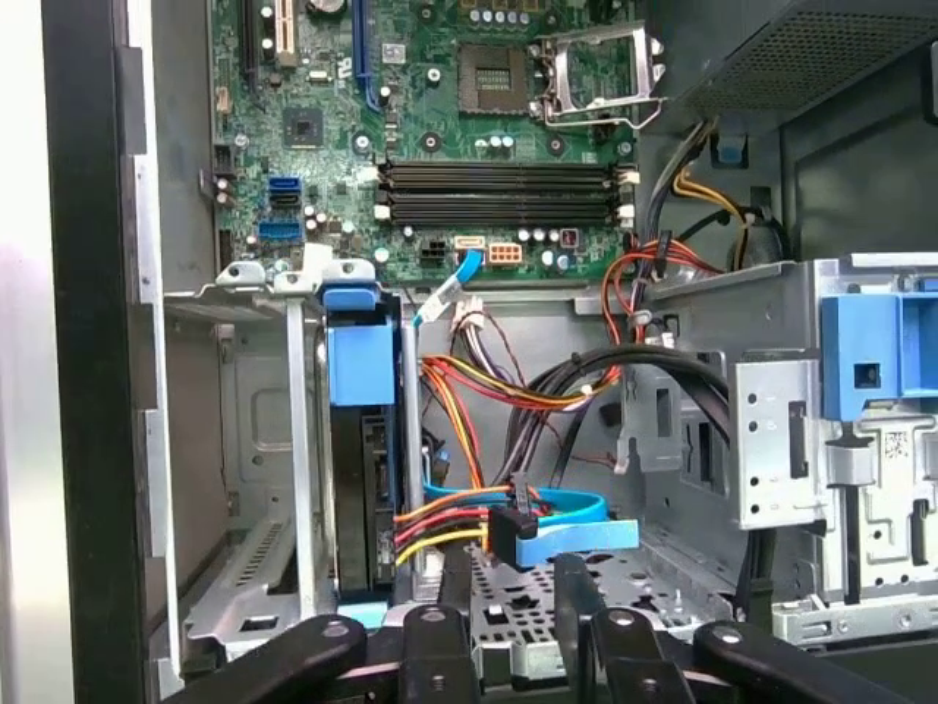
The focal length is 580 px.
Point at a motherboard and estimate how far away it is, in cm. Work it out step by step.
Pixel: (386, 135)
Endpoints: (216, 142), (633, 142)
Span in pixels = 633 − 216 = 417 px
Real span ≈ 24.9 cm
Distance = focal length × real span ÷ span in pixels = 580 × 24.9 ÷ 417 = 34.6 cm
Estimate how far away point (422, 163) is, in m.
0.337
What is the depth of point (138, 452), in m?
0.172
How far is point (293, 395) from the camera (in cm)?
19.7
